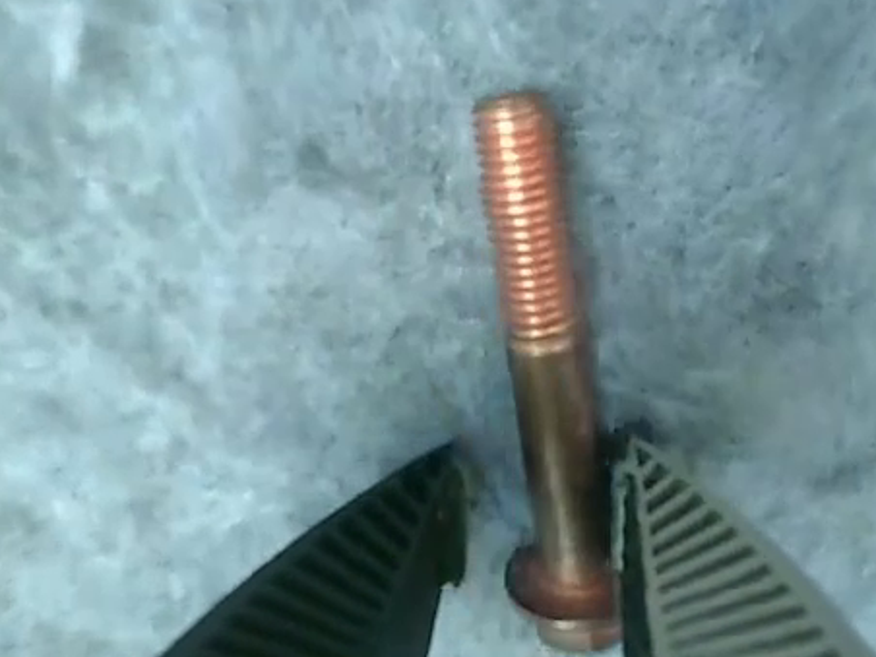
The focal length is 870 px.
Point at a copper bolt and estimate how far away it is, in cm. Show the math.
Location: (545, 349)
Edge pixels: (512, 94), (567, 646)
Size in pixels = √((567 - 512)² + (646 - 94)²) = 555 px
True size ≈ 7.2 cm
Depth = focal length · true size / size in pixels = 870 · 7.2 / 555 = 11.3 cm
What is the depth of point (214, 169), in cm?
9.5
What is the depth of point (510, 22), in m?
0.10
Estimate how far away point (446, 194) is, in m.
0.10
